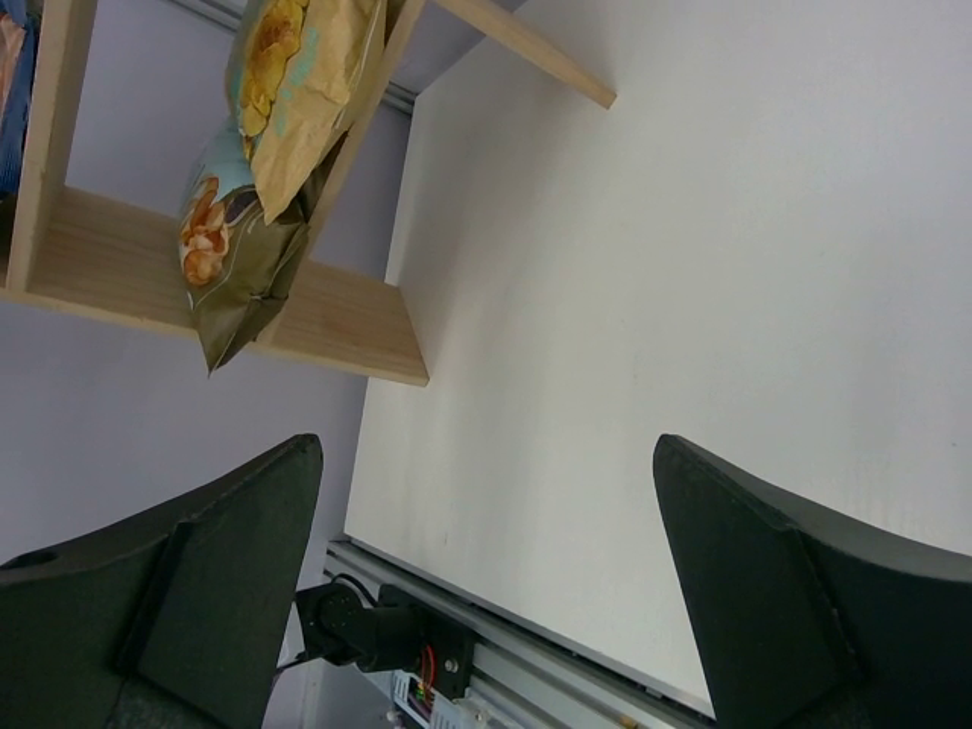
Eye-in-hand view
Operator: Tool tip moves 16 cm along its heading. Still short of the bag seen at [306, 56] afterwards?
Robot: yes
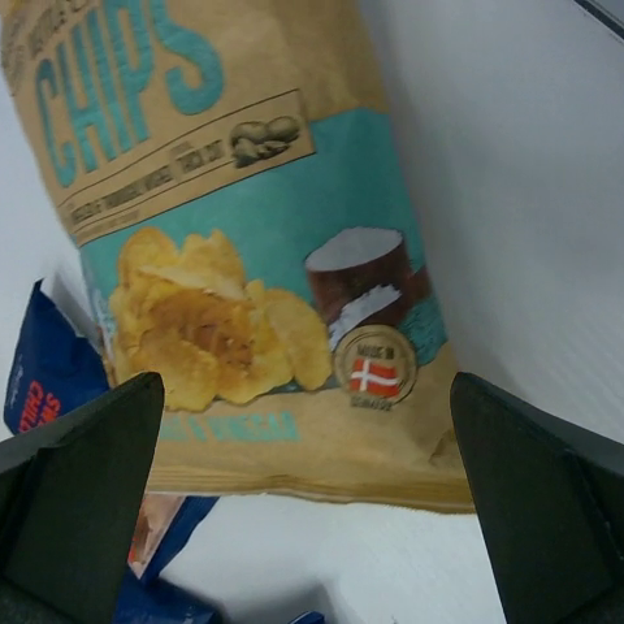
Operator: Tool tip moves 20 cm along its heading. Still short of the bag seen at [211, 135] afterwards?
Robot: no
